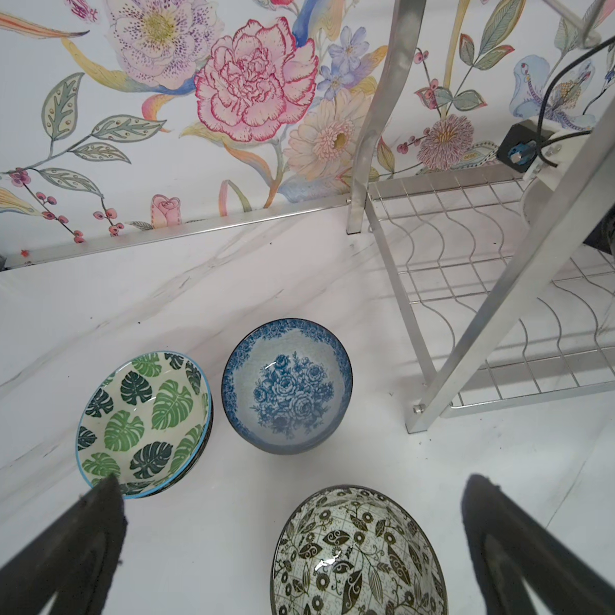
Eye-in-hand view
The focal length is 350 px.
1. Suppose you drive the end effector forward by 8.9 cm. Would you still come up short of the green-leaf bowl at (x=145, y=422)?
yep
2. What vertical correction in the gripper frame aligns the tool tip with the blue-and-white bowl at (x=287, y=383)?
14.2 cm down
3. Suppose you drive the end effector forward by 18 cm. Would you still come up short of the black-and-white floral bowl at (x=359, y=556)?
nope
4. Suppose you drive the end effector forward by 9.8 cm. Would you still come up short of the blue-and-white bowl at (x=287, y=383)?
yep
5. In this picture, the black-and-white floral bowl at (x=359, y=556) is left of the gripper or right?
right
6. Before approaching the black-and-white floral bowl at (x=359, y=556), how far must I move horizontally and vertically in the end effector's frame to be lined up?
5.2 cm right; 20.8 cm down
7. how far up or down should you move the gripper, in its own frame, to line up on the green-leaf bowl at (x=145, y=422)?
16.9 cm down
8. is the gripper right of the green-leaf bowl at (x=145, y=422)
yep
